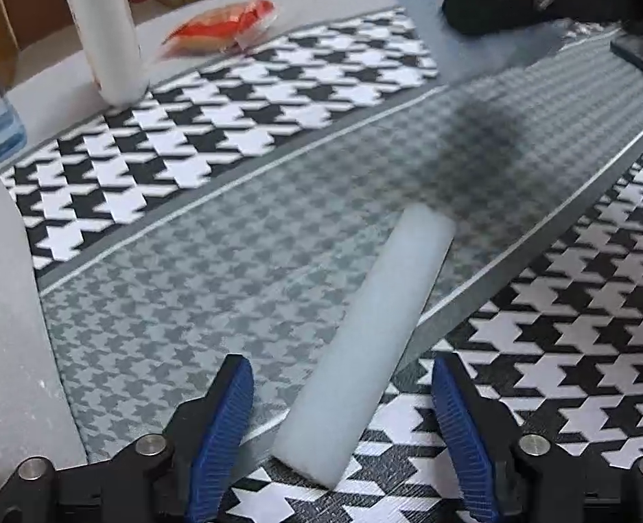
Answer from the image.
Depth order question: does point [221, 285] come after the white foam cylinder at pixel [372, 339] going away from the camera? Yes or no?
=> Yes.
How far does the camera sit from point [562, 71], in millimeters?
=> About 258 mm.
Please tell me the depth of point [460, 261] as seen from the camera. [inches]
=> About 6 in.
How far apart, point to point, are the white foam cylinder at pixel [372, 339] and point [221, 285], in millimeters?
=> About 63 mm.
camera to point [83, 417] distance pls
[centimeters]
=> About 13 cm.
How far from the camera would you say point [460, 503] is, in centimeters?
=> About 11 cm.
